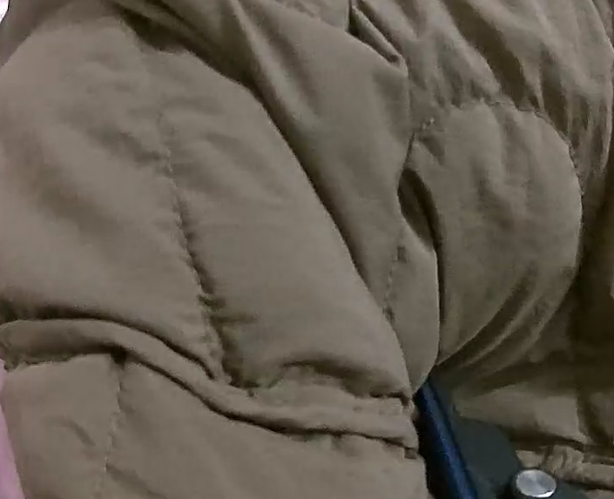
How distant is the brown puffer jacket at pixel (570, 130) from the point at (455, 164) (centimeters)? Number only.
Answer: 3.6
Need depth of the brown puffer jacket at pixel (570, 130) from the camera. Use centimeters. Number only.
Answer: 11.5
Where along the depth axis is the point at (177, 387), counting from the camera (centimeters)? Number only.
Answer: 7.2
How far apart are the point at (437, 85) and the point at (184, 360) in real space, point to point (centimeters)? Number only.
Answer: 7.3
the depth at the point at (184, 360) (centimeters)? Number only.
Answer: 7.4
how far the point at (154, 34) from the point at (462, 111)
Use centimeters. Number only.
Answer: 6.3
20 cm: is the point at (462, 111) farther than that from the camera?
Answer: Nope.
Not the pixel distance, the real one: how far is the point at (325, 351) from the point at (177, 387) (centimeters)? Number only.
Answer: 2.3
